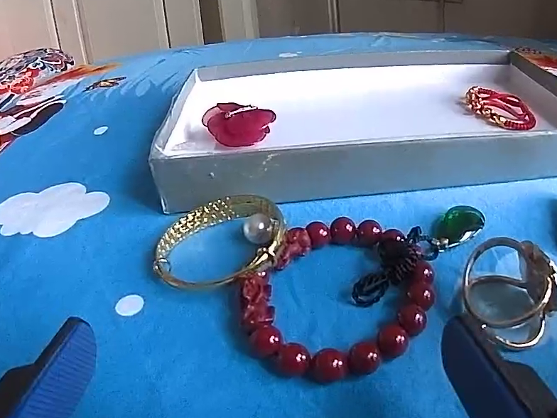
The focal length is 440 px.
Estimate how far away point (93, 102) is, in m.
0.415
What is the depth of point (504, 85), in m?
0.349
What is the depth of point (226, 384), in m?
0.140
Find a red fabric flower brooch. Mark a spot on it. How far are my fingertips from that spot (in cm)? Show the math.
Where the fingertips would meet: at (268, 315), depth ≈ 13.1 cm
Red fabric flower brooch: at (236, 126), depth ≈ 27.3 cm
Ahead = object depth − fingertip depth = 27.3 − 13.1 = 14.2 cm
Right of the fingertips ≈ -2.0 cm
Down from the fingertips ≈ -8.2 cm
Total distance = √(ahead² + right² + down²) = √(14.2² + (-2.0)² + (-8.2)²) = 16.5 cm
